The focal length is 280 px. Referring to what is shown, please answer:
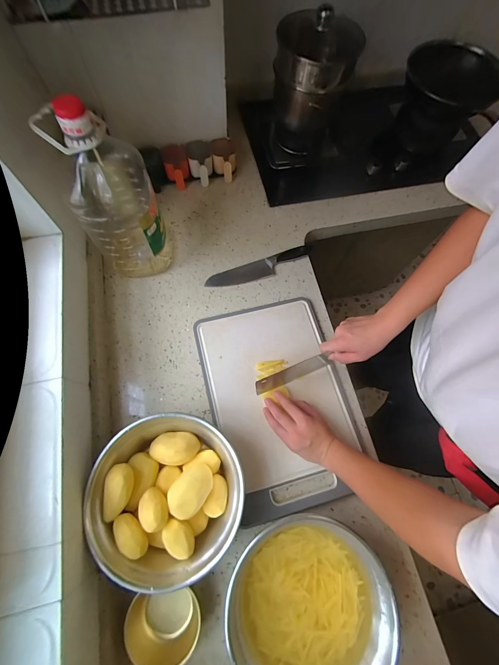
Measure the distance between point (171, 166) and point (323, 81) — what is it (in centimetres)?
41.4

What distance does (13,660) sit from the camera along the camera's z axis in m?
0.343

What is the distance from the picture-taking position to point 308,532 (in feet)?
1.609

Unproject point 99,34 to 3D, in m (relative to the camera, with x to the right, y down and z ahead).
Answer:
(-0.262, -0.520, 0.483)

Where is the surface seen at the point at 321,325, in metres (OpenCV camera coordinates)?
(0.174, -0.017, 0.665)

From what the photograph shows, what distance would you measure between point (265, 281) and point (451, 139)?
743mm

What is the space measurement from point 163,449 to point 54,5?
0.718 metres

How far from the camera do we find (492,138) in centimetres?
30.0

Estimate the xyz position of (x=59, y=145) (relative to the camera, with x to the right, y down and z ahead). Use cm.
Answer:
(-29.0, -28.5, 42.1)

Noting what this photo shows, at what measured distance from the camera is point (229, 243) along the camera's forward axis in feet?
2.403

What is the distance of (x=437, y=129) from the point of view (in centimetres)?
81.6

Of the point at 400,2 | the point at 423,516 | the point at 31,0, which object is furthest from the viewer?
the point at 400,2

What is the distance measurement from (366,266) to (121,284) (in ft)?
3.977

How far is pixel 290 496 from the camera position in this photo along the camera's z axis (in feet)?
1.769

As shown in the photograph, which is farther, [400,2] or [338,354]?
[400,2]

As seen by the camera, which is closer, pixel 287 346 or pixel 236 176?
pixel 287 346

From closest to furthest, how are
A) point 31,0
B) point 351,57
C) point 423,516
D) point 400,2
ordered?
point 423,516 → point 31,0 → point 351,57 → point 400,2

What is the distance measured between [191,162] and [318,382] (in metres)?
0.664

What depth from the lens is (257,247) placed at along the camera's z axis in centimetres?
72.9

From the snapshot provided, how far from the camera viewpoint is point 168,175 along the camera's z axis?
76.4 cm

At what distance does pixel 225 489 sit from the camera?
504 millimetres

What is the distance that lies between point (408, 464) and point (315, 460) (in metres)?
0.531

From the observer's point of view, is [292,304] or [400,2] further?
[400,2]
